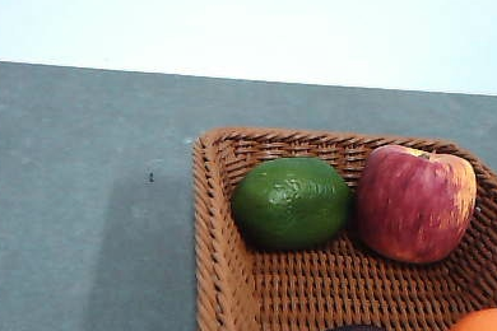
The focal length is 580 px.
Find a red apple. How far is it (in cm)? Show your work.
Pixel: (417, 194)
Endpoints: (357, 195), (471, 216)
Apparent span = sqrt((471 - 357)**2 + (216 - 195)**2) = 116 px
Actual span ~ 6.7 cm
Depth = focal length * actual span / apparent span = 580 * 6.7 / 116 = 33.5 cm
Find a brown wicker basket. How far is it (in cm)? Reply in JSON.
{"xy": [266, 299], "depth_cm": 32.8}
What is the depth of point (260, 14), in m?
0.69
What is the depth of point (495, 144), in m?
0.61
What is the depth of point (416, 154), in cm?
34.8
